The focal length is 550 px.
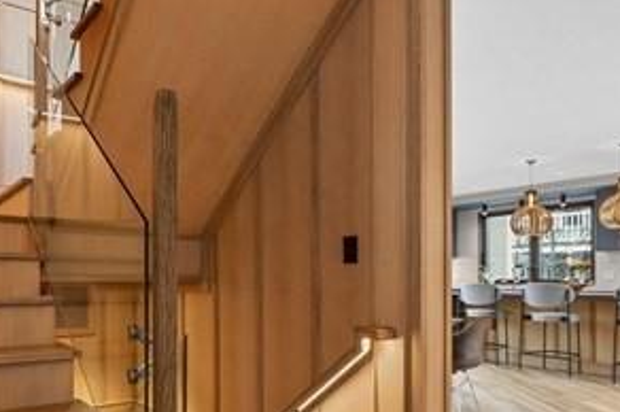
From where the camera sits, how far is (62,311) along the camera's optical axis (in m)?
2.40

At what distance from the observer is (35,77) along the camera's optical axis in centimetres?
366

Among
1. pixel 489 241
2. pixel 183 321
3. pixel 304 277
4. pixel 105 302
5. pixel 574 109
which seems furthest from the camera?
pixel 489 241

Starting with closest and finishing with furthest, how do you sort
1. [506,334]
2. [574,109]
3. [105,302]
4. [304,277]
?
[105,302]
[304,277]
[574,109]
[506,334]

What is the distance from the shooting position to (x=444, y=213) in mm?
2571

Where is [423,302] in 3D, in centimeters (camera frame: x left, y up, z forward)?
(-46, -42, 243)

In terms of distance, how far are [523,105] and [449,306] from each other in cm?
400

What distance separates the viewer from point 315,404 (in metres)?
2.95

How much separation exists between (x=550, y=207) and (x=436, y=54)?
29.8ft

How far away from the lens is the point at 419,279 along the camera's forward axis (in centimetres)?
243

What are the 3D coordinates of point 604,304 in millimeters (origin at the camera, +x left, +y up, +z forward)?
(-3240, -1168, 6834)

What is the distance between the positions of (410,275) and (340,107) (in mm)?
923

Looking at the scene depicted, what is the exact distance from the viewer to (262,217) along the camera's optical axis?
326 cm

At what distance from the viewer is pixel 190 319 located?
3737 millimetres

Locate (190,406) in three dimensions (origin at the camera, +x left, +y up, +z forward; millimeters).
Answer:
(846, -1414, 3667)

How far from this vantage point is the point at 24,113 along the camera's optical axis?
431cm

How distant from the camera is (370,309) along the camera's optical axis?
2610 millimetres

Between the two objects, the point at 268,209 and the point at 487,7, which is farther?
the point at 487,7

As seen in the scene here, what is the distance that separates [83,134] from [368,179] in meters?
1.35

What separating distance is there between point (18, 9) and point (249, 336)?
12.3 ft

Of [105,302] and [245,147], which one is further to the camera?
[245,147]

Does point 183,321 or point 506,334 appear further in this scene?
point 506,334

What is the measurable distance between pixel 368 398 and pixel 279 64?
1.72 metres
